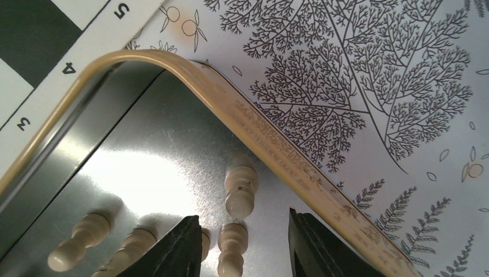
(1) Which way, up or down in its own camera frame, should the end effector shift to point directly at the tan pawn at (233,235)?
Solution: Down.
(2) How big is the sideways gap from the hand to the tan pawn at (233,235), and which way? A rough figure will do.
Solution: 1 cm left.
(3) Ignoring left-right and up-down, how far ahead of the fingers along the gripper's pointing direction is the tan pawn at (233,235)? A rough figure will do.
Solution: 2 cm.
